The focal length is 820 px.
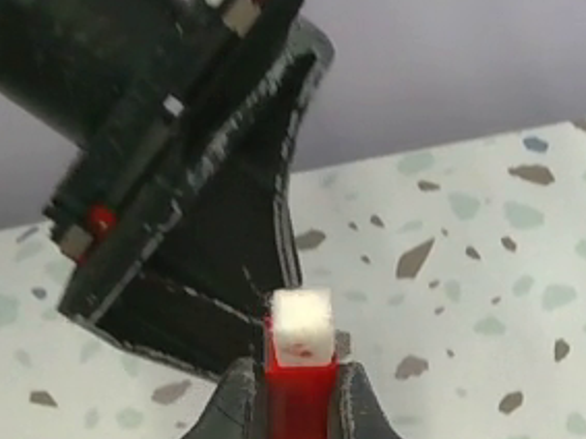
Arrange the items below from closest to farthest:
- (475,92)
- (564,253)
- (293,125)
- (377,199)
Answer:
(293,125) → (564,253) → (377,199) → (475,92)

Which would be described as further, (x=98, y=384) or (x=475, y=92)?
(x=475, y=92)

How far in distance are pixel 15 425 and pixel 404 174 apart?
0.26 metres

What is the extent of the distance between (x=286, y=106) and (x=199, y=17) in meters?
0.04

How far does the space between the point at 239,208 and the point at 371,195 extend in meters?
0.26

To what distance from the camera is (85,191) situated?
0.23m

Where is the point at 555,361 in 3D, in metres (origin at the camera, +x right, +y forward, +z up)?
(0.124, 0.378, -0.067)

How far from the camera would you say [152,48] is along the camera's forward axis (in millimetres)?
232

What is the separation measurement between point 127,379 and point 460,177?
21.9cm

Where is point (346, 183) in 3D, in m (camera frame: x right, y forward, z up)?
(0.032, 0.485, 0.021)

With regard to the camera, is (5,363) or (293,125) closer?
(293,125)

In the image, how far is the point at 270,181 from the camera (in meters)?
0.21

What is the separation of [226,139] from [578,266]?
0.891 feet

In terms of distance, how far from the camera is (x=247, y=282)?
0.23 metres

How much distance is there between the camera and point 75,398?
411 millimetres

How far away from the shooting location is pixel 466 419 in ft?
1.20

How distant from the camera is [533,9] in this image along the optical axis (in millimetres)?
479

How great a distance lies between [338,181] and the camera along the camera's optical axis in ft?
1.60

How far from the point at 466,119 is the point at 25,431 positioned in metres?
0.32

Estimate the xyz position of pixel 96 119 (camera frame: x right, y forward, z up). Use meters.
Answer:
(-0.056, 0.237, 0.028)

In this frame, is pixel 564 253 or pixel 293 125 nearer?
pixel 293 125

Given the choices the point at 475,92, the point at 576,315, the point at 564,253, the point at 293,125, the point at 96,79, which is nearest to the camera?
the point at 293,125

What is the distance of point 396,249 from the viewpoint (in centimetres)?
44.3
